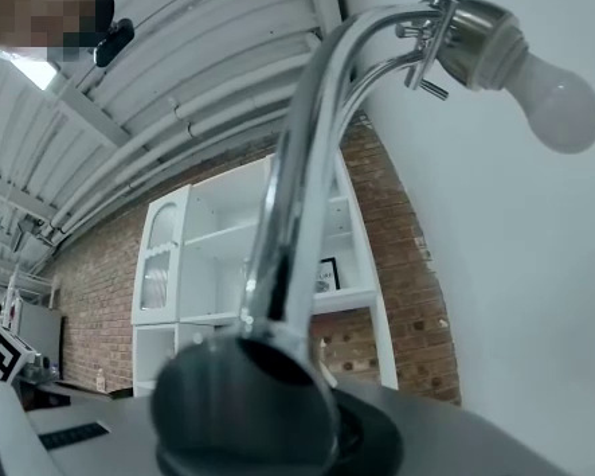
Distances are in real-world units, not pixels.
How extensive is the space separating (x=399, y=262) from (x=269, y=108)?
122.0 centimetres

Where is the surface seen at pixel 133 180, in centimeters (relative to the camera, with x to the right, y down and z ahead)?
(-142.3, -55.0, 148.7)

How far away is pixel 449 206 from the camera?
600 mm

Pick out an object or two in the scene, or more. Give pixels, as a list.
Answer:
- white bulb (563, 104)

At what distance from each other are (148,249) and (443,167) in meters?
1.227

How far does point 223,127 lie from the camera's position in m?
1.328

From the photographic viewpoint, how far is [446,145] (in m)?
0.530

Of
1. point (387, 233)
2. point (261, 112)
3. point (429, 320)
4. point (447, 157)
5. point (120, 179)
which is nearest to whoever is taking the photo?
point (447, 157)

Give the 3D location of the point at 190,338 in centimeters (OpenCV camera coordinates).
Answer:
(-41.9, 37.8, 66.4)

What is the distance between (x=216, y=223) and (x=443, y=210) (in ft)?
3.431

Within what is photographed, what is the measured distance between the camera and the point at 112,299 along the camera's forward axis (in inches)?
47.53

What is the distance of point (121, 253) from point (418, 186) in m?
2.098

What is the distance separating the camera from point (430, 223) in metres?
0.763

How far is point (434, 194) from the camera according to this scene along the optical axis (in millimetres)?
687

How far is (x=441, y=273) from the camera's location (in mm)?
724

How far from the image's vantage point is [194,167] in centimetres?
151.2

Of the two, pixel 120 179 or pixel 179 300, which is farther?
pixel 120 179

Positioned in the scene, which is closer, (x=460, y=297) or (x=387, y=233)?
(x=460, y=297)
